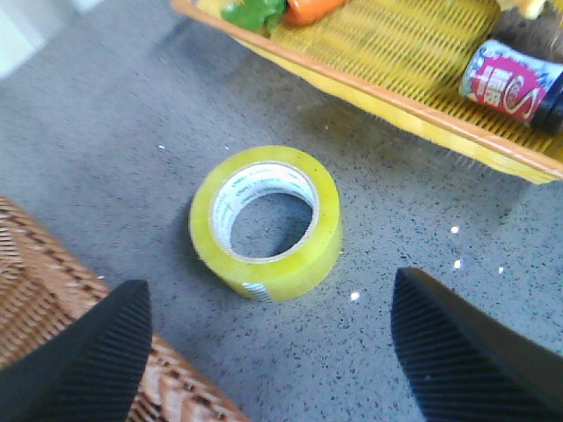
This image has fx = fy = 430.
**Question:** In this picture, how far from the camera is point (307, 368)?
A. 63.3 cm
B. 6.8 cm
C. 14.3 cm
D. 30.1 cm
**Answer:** D

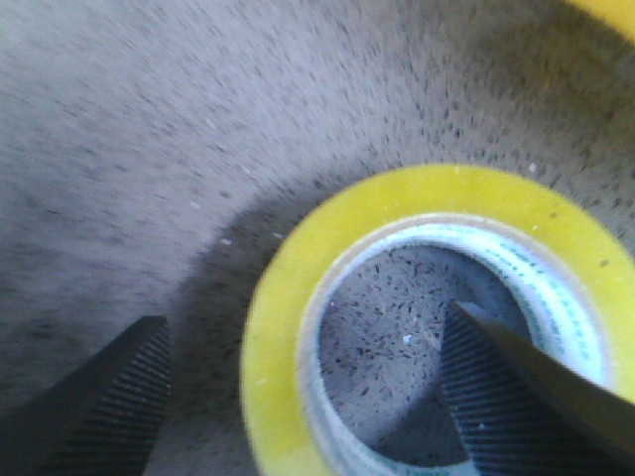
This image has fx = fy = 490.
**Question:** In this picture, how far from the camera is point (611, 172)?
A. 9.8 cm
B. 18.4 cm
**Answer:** B

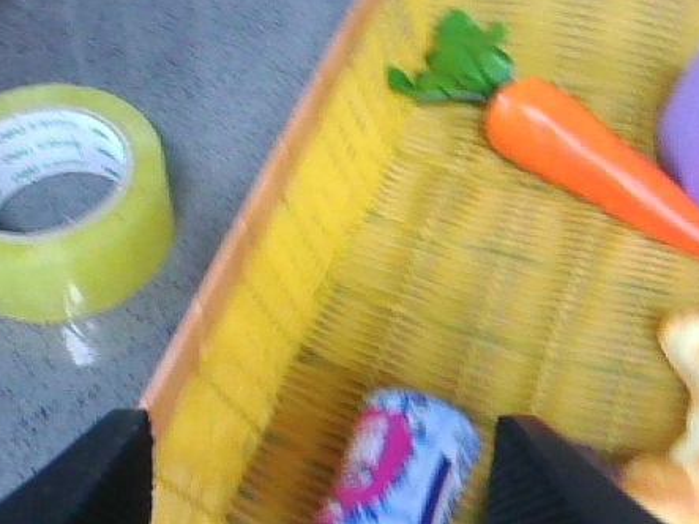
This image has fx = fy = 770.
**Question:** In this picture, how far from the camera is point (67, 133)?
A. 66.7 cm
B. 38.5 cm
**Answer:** B

